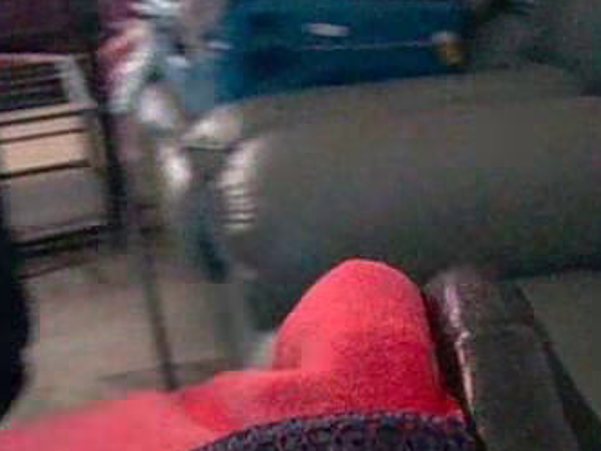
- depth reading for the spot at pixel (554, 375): 67 mm
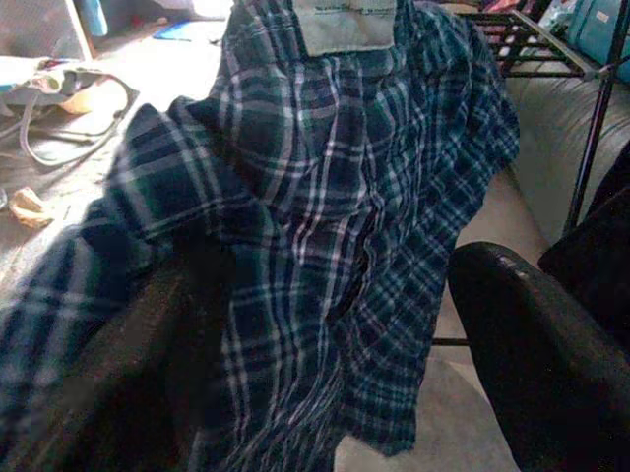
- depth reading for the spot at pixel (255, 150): 107 mm
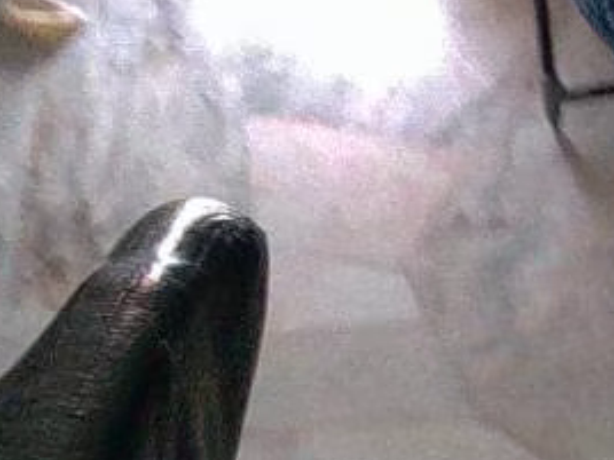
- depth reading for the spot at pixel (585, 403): 745 mm
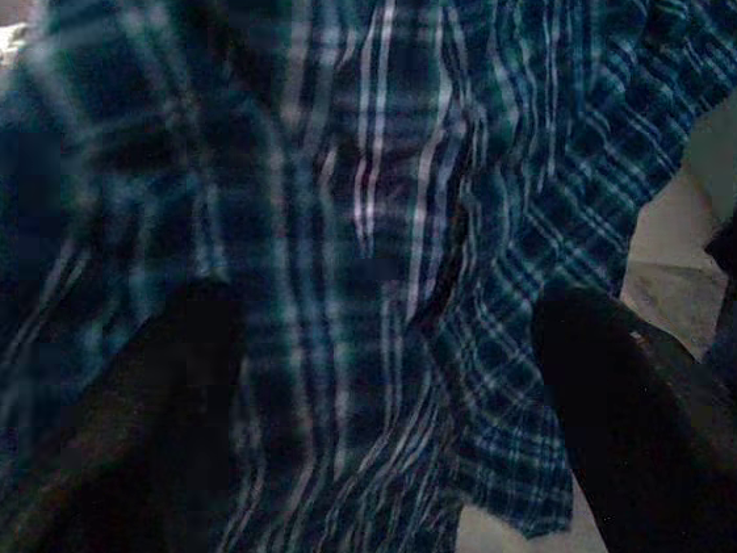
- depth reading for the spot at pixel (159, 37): 89 mm
